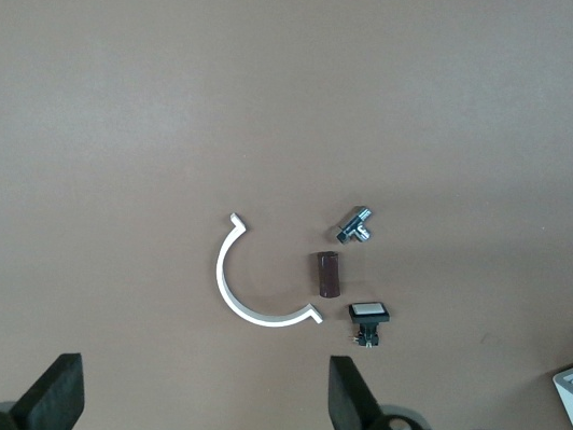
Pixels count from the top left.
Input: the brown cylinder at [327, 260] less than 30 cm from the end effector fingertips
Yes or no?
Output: No.
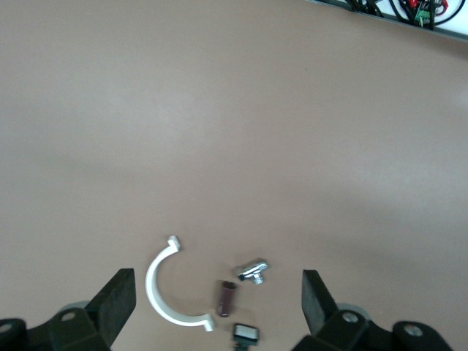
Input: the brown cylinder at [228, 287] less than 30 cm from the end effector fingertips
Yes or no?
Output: No.
